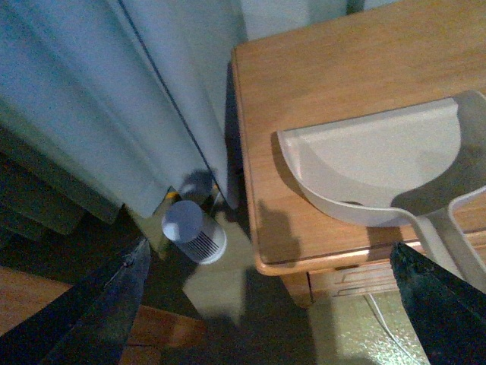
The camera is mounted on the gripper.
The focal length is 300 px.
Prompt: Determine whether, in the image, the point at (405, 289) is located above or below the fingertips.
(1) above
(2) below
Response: (2)

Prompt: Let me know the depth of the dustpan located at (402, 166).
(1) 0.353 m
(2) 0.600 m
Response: (1)

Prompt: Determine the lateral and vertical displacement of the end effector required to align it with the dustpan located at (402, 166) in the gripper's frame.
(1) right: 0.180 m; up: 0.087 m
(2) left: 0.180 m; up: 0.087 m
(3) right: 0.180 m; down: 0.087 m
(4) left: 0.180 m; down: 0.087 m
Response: (3)

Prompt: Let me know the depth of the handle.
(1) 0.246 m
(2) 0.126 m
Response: (1)

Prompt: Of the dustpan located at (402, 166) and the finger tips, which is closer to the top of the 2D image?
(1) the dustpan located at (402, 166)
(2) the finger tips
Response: (1)

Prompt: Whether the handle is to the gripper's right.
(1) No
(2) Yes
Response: (2)

